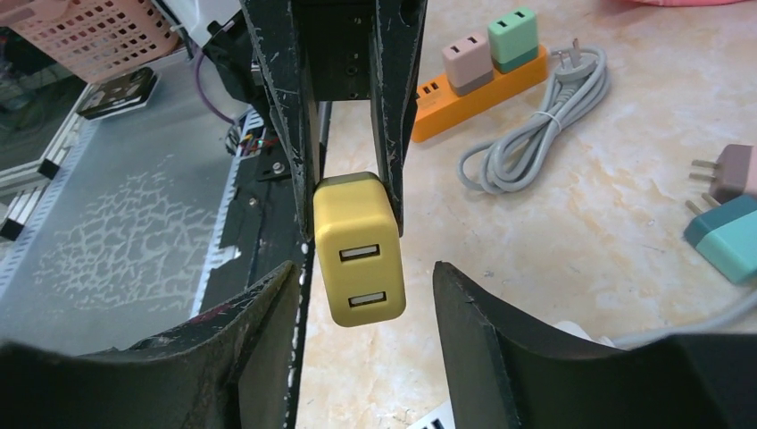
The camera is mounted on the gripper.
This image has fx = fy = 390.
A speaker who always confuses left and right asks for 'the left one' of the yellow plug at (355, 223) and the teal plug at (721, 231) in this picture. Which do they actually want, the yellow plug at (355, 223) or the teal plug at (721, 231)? The teal plug
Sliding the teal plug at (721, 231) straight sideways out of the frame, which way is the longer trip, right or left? Left
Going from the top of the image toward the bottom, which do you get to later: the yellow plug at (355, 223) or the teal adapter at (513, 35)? The yellow plug
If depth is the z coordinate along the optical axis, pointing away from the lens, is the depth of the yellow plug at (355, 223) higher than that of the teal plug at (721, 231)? No
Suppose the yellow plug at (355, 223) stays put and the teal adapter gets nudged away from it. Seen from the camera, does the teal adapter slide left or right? Right
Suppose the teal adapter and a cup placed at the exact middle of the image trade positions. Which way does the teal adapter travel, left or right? Left
